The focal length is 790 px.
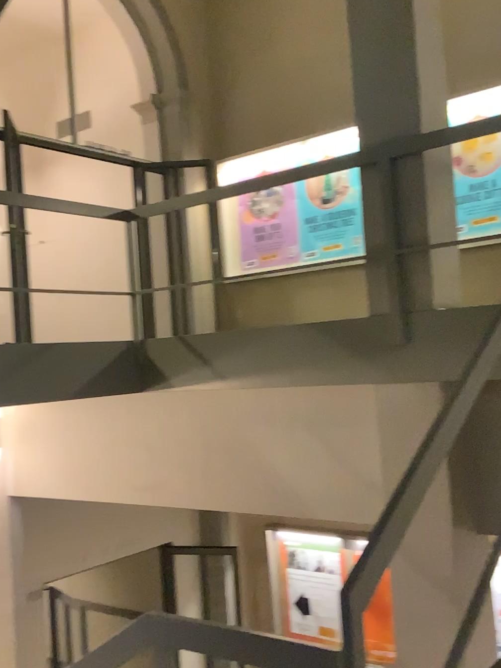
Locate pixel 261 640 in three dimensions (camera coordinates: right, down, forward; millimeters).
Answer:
(27, 784, 2034)

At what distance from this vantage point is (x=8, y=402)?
4.49 m

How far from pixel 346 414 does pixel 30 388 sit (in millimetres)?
1844

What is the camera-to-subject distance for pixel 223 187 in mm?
4712

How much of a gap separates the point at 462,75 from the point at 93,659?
3.43 m

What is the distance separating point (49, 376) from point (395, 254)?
7.06ft

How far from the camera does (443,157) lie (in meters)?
4.10

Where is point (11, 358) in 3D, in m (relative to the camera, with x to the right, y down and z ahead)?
(-1.39, 0.14, 4.59)

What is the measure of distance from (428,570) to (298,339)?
1.43 metres

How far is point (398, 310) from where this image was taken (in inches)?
165

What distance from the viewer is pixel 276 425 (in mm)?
4833

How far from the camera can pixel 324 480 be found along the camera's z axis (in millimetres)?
4784

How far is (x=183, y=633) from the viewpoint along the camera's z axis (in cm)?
220

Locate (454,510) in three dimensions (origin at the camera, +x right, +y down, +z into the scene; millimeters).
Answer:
(1070, 927, 4189)

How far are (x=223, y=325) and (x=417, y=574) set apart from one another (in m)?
1.79

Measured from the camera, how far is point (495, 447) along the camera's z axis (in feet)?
13.3

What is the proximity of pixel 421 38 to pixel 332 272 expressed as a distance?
4.28 feet

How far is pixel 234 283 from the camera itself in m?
4.63
